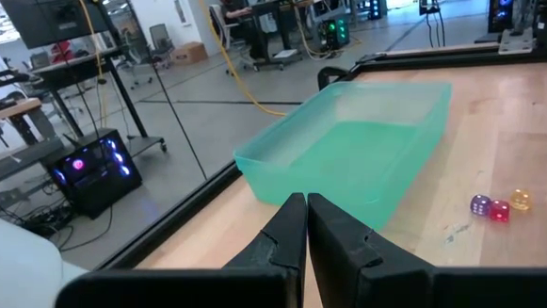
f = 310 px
Work out how much the end effector should move sideways and vertically to point at the red die. (Unit: metres)
=> Right by 0.185 m and down by 0.082 m
The gripper tips — how far from the translucent green plastic tray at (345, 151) in metres?
=> 0.335 m
How far forward of the tool tip is the red die, along the tool axis in metres?
=> 0.134 m
